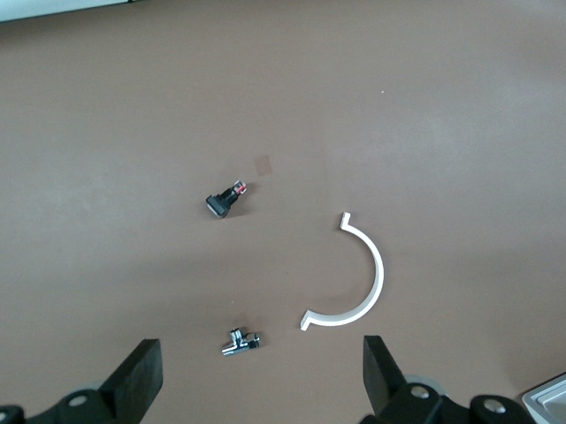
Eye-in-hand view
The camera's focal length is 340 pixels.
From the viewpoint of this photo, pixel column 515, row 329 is 53.3 centimeters away.
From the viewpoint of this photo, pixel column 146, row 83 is 54.0 centimeters away.
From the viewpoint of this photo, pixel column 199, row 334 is 55.8 centimeters away.
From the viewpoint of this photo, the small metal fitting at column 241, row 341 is 54.1 centimeters away.
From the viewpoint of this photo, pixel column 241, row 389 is 55.9 centimeters away.
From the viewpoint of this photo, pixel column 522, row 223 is 52.5 centimeters away.
